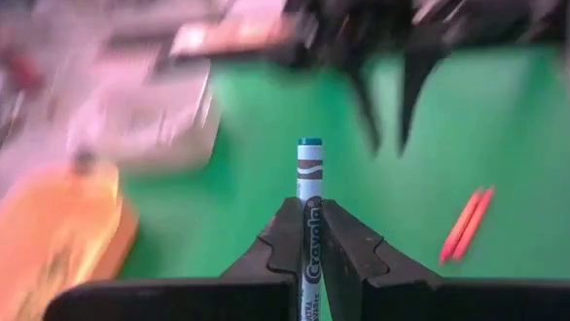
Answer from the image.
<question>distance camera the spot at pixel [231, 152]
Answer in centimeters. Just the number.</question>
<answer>46.3</answer>
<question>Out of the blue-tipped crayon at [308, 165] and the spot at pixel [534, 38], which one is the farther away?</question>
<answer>spot at pixel [534, 38]</answer>
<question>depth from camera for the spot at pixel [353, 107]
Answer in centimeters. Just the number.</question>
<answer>47.7</answer>
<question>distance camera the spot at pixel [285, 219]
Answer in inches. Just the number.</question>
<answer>3.4</answer>
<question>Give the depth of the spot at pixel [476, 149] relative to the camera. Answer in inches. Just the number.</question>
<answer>15.1</answer>
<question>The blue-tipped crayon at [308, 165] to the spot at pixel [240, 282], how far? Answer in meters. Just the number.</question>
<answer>0.068</answer>
